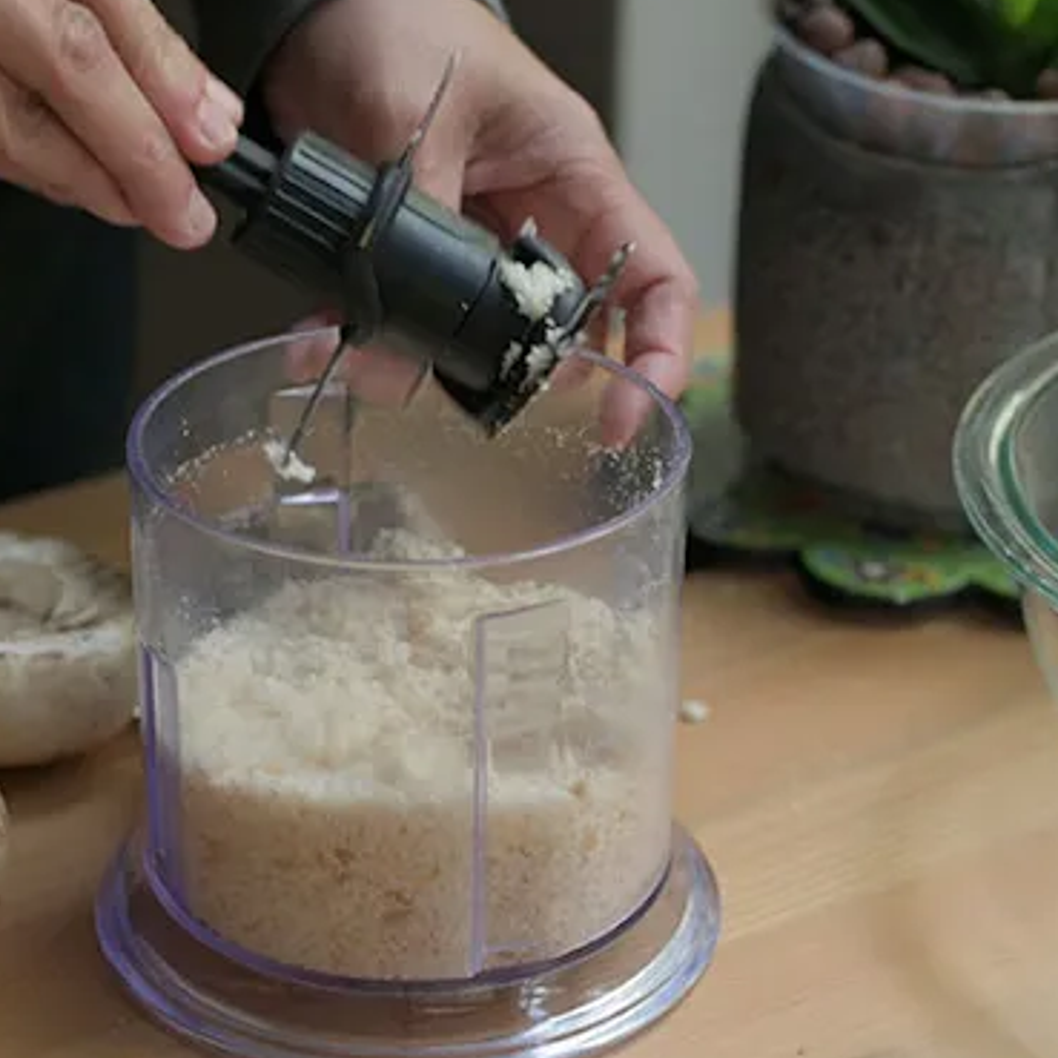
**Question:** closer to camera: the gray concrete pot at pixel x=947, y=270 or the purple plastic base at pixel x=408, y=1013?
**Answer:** the purple plastic base

